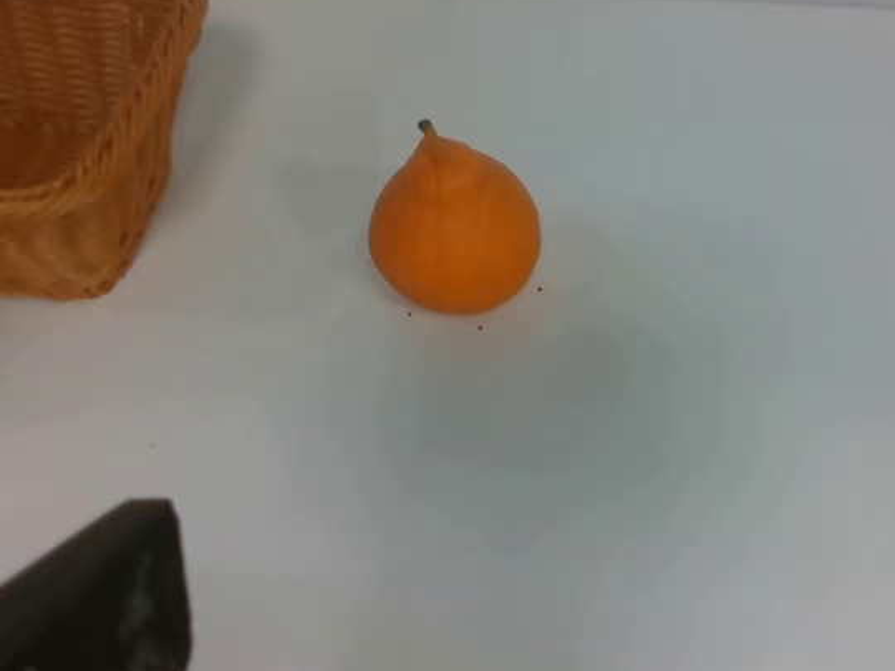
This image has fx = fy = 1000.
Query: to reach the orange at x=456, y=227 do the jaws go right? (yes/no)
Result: No
